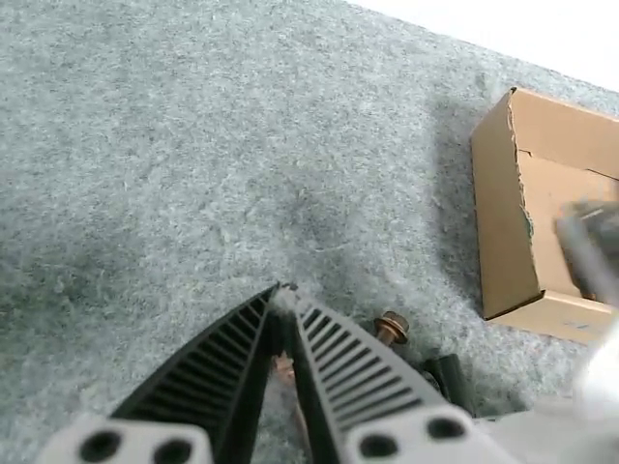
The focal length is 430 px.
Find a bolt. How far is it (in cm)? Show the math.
Pixel: (392, 326)
Edges: (376, 330), (409, 325)
Span in pixels = sqrt((409 - 376)^2 + (330 - 325)^2) = 33 px
Actual span ≈ 1.8 cm
Distance = focal length * actual span / span in pixels = 430 * 1.8 / 33 = 23.5 cm
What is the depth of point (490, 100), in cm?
36.1
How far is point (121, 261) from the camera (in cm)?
22.2
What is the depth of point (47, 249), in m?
0.22
